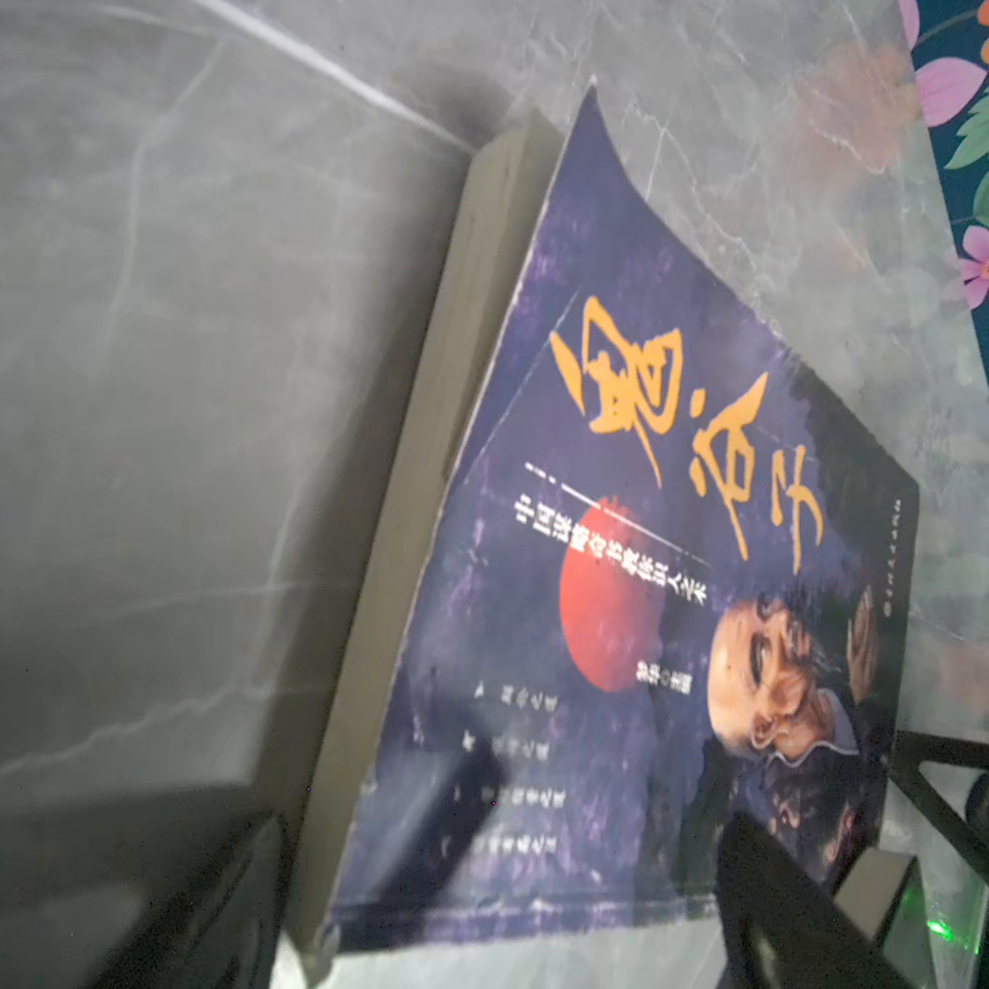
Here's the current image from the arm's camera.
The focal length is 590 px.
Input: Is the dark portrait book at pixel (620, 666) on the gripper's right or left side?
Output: right
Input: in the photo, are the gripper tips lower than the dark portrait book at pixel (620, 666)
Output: yes
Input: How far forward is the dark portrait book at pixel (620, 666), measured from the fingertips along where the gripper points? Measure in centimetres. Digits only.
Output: 4.1
